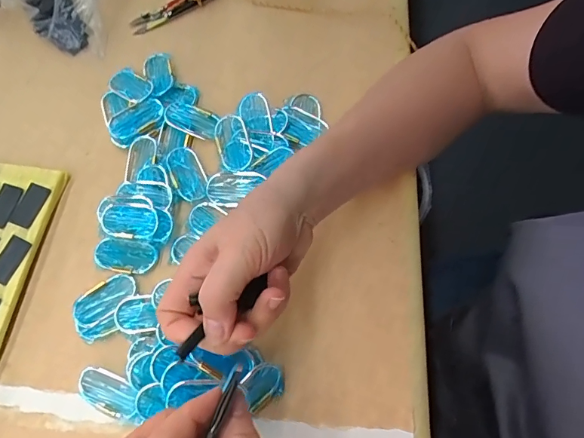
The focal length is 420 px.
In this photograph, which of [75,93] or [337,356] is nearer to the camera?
[337,356]

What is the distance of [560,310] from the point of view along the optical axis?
303mm

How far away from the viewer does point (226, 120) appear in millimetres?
404

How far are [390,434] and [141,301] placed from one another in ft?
0.73

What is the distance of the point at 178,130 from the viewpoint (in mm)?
412

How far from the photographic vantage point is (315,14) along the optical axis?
1.519 feet

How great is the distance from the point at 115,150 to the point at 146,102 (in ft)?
0.19

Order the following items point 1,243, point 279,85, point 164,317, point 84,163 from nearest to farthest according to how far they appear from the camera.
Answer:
point 164,317 → point 1,243 → point 84,163 → point 279,85

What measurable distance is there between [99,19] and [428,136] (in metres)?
0.37

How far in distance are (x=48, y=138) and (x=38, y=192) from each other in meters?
0.07

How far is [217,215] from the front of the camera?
0.38 meters

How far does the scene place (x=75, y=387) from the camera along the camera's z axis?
0.33 metres

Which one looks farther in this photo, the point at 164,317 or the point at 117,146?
the point at 117,146

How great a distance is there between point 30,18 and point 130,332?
384 millimetres

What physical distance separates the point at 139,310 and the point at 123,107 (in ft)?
0.71

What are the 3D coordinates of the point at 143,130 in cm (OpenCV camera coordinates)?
(-14.7, -8.7, 41.1)

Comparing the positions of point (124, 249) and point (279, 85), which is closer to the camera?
point (124, 249)

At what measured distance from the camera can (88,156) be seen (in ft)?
1.35

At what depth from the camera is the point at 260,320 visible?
0.866 feet

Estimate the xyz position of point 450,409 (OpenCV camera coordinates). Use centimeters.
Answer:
(16.6, 20.1, 44.6)

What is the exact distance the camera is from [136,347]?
1.116 ft

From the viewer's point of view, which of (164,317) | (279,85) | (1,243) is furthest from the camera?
(279,85)

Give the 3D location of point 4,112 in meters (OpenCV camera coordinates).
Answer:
(-0.304, -0.112, 0.432)
